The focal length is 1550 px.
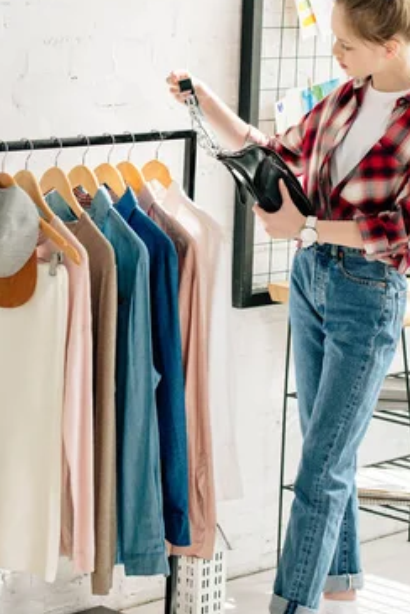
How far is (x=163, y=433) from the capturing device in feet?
10.3

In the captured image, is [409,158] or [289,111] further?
[289,111]

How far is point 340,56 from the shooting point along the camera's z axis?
304 centimetres

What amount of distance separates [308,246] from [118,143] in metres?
0.45

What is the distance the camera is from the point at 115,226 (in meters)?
3.03

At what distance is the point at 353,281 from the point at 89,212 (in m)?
0.54

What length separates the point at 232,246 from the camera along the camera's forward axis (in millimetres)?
3796

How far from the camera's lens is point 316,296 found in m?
3.08

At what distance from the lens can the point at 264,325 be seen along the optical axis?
154 inches

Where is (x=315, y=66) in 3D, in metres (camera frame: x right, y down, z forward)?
(0.28, -0.60, 3.87)

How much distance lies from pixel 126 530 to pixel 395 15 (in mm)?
1133

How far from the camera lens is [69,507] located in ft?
9.93

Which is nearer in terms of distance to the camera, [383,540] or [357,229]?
[357,229]

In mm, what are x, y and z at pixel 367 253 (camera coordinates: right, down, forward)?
(310, -103, 2955)

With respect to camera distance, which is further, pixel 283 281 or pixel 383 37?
pixel 283 281

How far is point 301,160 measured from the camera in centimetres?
326

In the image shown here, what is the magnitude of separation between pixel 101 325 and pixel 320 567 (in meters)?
0.65

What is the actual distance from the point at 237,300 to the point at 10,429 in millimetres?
999

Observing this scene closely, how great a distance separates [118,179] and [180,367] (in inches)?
16.4

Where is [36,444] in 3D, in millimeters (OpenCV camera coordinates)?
(-318, 260, 2948)

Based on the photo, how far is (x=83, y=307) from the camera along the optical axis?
2940mm
